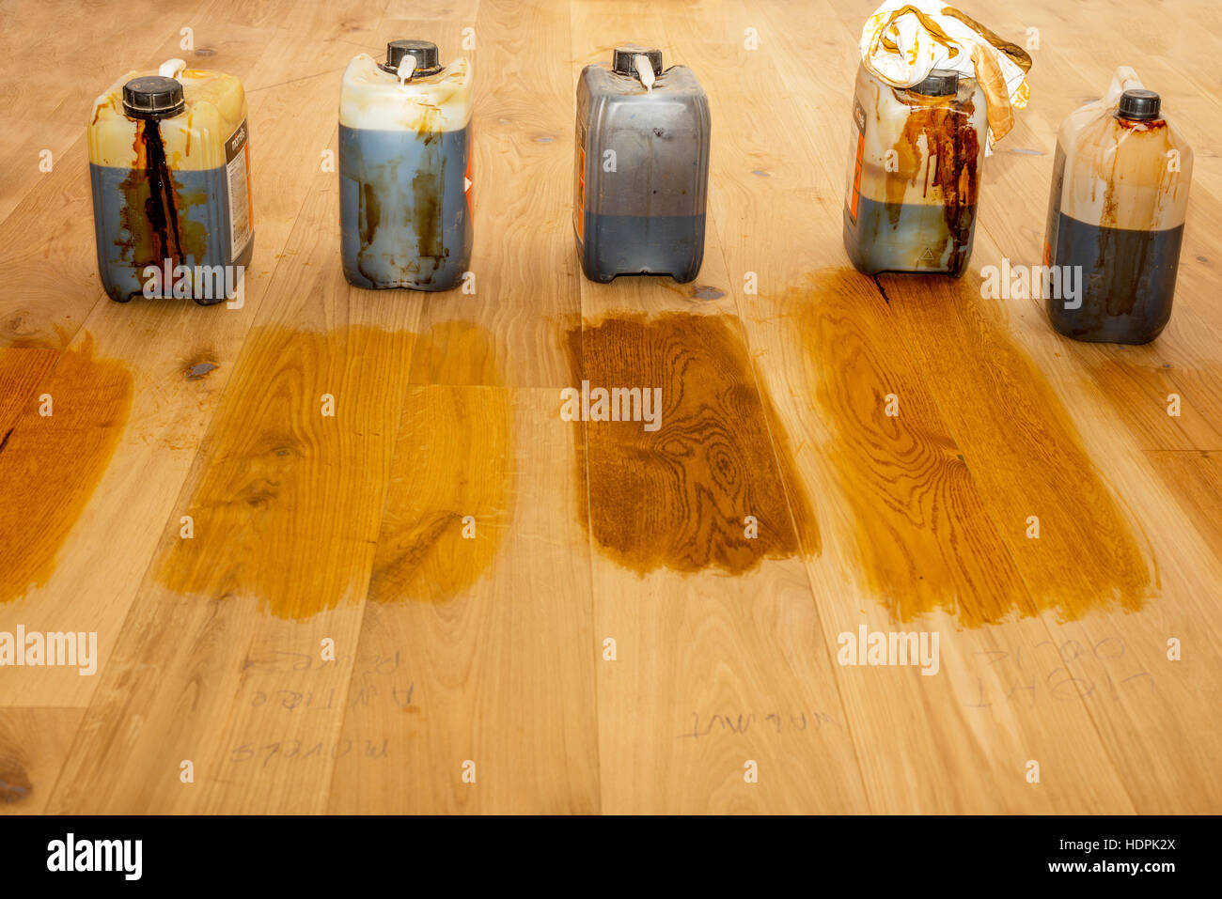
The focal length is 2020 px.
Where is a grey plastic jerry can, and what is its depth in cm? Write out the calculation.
Location: (639, 167)
Endpoints: (639, 272), (642, 48)
Apparent size = √((642 - 639)² + (272 - 48)²) = 224 px
True size ≈ 21.8 cm
Depth = focal length · true size / apparent size = 2020 · 21.8 / 224 = 196.6 cm
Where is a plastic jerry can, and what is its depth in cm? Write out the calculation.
Location: (1117, 215)
Endpoints: (1107, 342), (1129, 69)
Apparent size = √((1129 - 1107)² + (342 - 69)²) = 274 px
True size ≈ 25.4 cm
Depth = focal length · true size / apparent size = 2020 · 25.4 / 274 = 187.3 cm
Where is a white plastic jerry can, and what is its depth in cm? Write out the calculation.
Location: (171, 184)
Endpoints: (169, 60), (174, 295)
Apparent size = √((174 - 169)² + (295 - 60)²) = 235 px
True size ≈ 21.9 cm
Depth = focal length · true size / apparent size = 2020 · 21.9 / 235 = 188.2 cm
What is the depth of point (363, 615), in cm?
154.1
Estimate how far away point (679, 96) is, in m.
1.935
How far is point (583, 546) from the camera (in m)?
1.621
